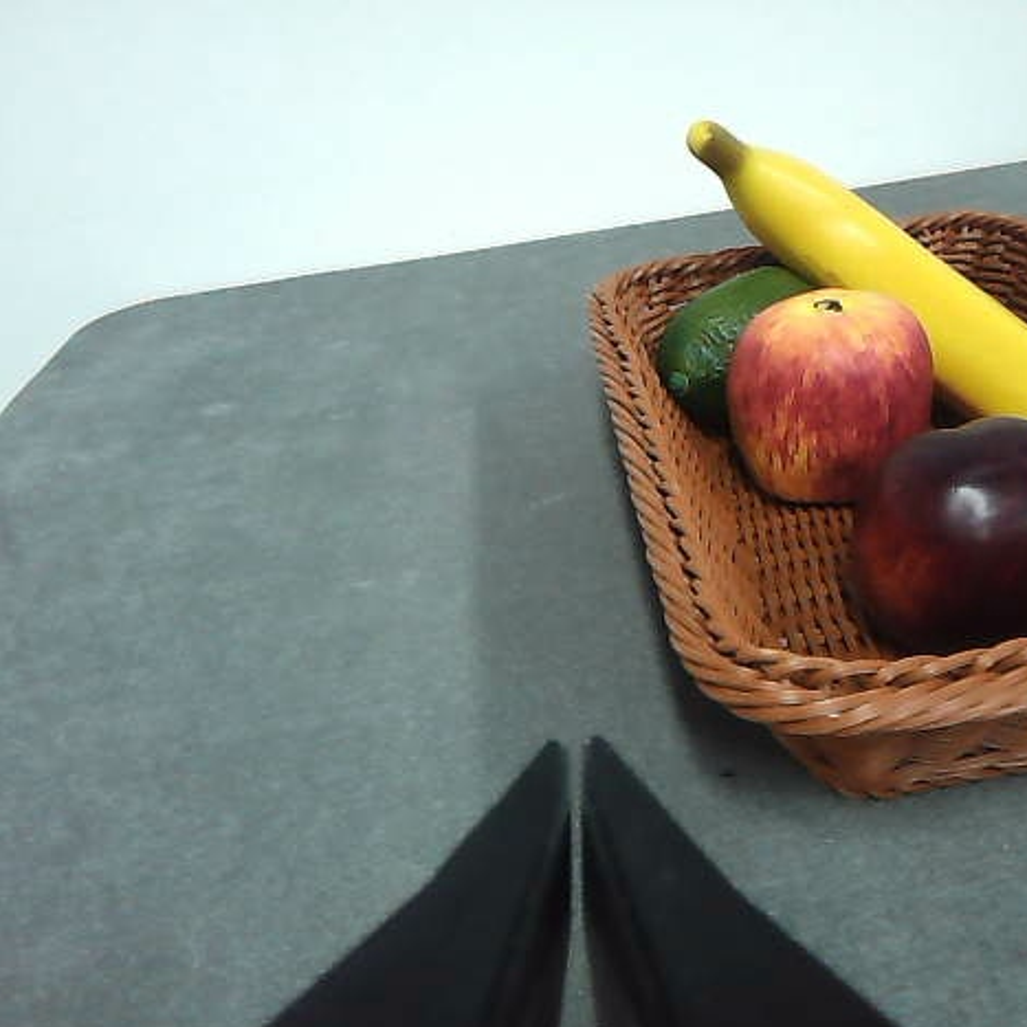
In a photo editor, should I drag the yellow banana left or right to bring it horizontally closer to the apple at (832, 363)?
left
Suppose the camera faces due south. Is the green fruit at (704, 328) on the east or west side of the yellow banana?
east
